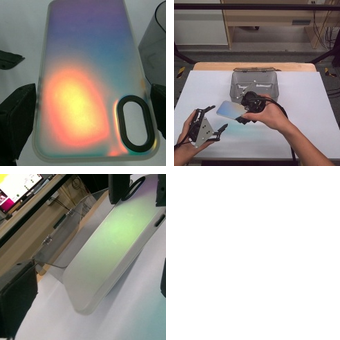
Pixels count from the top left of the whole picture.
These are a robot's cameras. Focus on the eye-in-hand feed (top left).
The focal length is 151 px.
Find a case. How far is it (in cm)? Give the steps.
Pixel: (88, 66)
Endpoints: (39, 80), (143, 80)
Size in the image = 143 - 39 = 104 px
True size: about 6.3 cm
Distance from the camera = focal length * true size / size in the image = 151 * 6.3 / 104 = 9.1 cm
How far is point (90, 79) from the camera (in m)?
0.090
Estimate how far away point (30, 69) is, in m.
0.261
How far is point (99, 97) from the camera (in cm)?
8.4
